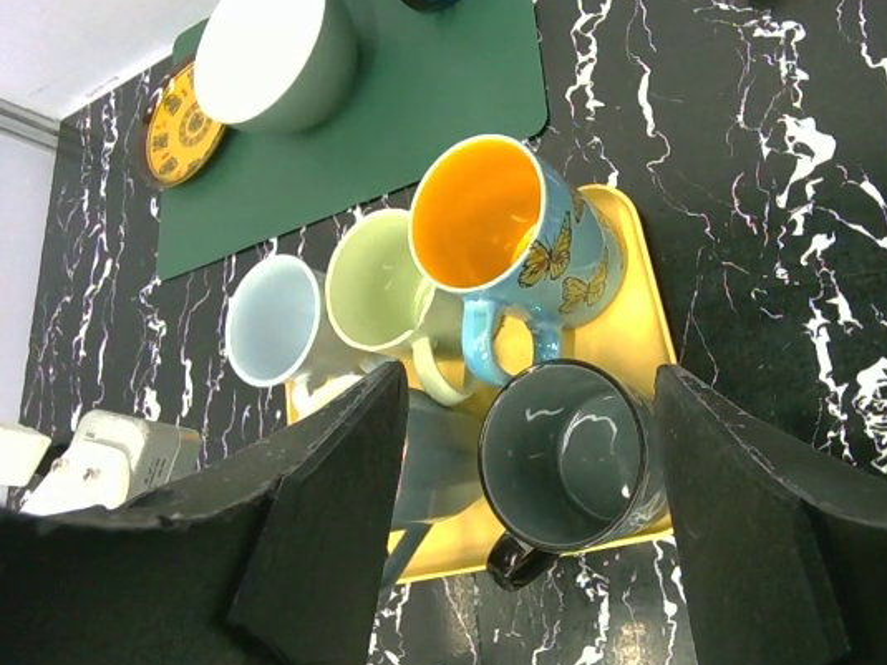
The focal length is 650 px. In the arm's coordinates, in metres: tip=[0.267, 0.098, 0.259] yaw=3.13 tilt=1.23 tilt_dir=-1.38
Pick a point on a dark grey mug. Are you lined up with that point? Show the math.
Dark grey mug: at (440, 488)
Going straight down, the gripper lands at: (754, 447)
Gap right in the image ≈ -0.138 m
Gap up in the image ≈ -0.021 m
Image right, in the arm's axes = (cos(yaw), sin(yaw)) = (cos(3.13), sin(3.13)) = (-1.000, 0.012)
Image up, in the arm's axes = (-sin(yaw), cos(yaw)) = (-0.012, -1.000)
Move = gap right × image right + gap up × image up = -0.138 × (-1.000, 0.012) + (-0.021) × (-0.012, -1.000) = (0.138, 0.019) m
Goal = tip + move = (0.267, 0.098) + (0.138, 0.019) = (0.405, 0.117) m
Length of the move = √(0.138² + 0.019²) = 0.139 m
Lined up (within 0.02 m)? 0.139 ≥ 0.02, so no
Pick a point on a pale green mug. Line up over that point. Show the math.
Pale green mug: at (385, 309)
Going straight down, the gripper lands at: (754, 447)
Gap right in the image ≈ -0.220 m
Gap up in the image ≈ 0.097 m
Image right, in the arm's axes = (cos(yaw), sin(yaw)) = (cos(3.13), sin(3.13)) = (-1.000, 0.012)
Image up, in the arm's axes = (-sin(yaw), cos(yaw)) = (-0.012, -1.000)
Move = gap right × image right + gap up × image up = -0.220 × (-1.000, 0.012) + 0.097 × (-0.012, -1.000) = (0.219, -0.100) m
Goal = tip + move = (0.267, 0.098) + (0.219, -0.100) = (0.486, -0.002) m
Length of the move = √(0.219² + (-0.100)²) = 0.241 m
Lined up already (within 0.02 m)? 0.241 ≥ 0.02, so no
